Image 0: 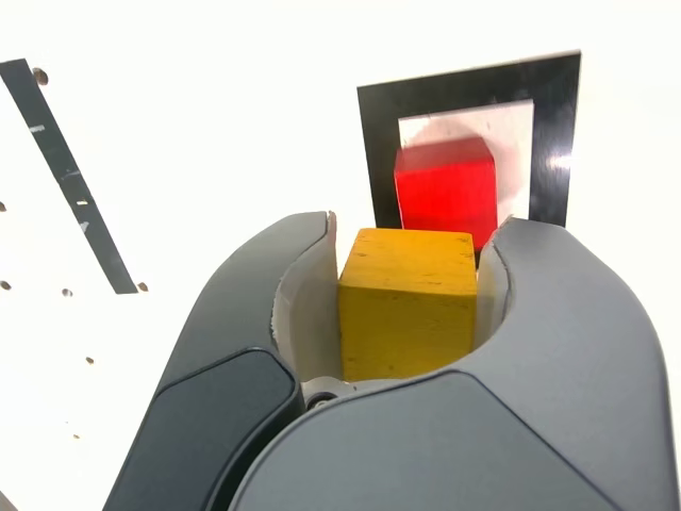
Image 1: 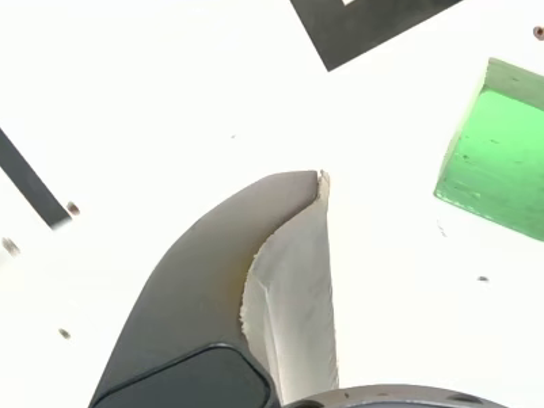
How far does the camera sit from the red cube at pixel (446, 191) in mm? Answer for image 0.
174
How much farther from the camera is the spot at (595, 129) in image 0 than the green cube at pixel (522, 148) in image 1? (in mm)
42
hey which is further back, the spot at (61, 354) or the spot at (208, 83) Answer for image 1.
spot at (61, 354)
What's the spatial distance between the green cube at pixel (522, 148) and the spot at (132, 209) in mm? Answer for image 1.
195
